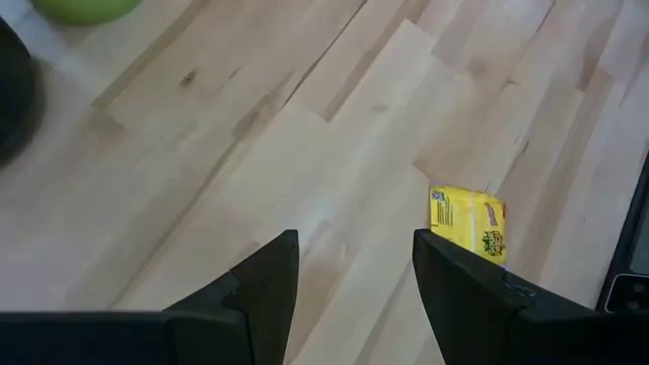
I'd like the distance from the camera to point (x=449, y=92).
about 34.6 centimeters
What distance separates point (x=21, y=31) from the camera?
about 28.0 centimeters
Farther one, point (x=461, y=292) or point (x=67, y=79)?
point (x=67, y=79)
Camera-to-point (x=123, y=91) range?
about 28.5 centimeters
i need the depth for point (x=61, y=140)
about 26.8 centimeters
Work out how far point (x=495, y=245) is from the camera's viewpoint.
about 30.6 centimeters
